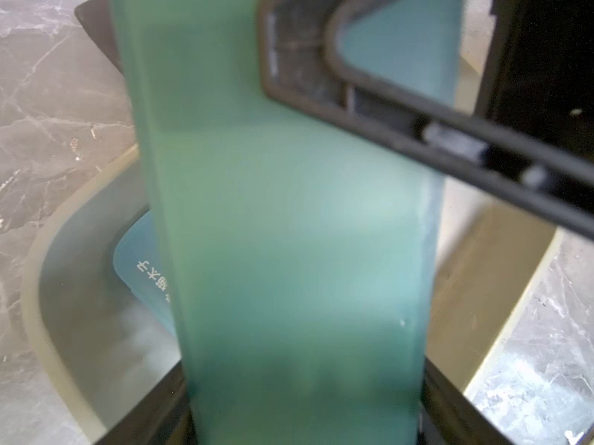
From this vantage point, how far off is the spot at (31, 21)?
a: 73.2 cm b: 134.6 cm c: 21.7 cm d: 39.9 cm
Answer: c: 21.7 cm
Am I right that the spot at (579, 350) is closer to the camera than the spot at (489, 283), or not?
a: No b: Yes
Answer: a: No
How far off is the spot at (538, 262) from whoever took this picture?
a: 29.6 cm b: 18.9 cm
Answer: b: 18.9 cm
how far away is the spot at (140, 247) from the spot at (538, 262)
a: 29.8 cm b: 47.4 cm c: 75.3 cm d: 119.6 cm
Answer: a: 29.8 cm
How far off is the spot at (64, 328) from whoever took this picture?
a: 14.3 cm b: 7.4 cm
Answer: a: 14.3 cm
